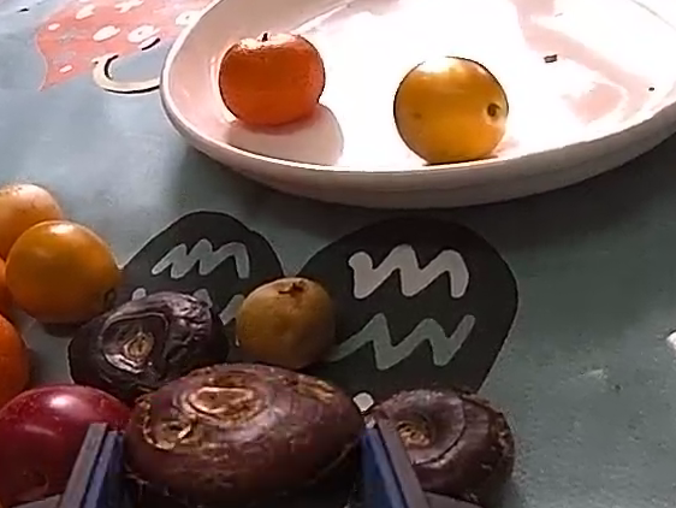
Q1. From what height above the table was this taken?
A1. 15.9 cm

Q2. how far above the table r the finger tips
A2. 5.2 cm

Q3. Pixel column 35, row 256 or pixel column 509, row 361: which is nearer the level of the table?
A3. pixel column 509, row 361

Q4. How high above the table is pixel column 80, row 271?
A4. 1.8 cm

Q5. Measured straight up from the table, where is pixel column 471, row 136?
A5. 2.2 cm

